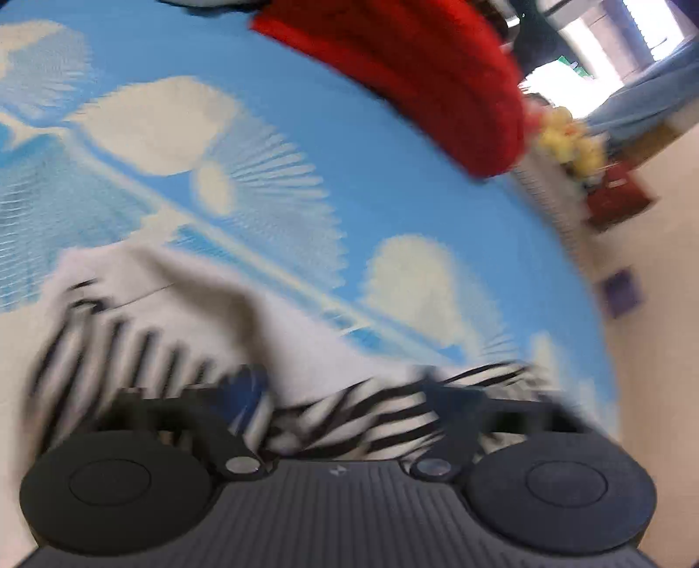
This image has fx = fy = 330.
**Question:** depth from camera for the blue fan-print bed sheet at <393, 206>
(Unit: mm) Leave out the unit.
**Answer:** 362

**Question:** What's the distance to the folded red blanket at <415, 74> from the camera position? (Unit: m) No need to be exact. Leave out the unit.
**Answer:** 0.43

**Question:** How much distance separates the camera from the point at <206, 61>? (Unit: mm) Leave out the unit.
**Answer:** 283

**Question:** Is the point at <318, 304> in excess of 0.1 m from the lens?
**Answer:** yes

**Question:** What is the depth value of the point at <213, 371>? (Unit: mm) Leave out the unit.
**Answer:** 158

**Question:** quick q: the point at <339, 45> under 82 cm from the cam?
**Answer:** yes

